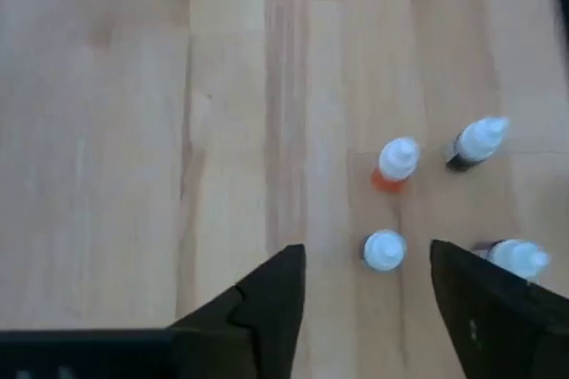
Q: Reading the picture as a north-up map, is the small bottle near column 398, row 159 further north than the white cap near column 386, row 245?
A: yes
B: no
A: A
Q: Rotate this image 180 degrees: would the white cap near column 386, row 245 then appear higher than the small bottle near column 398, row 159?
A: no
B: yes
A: B
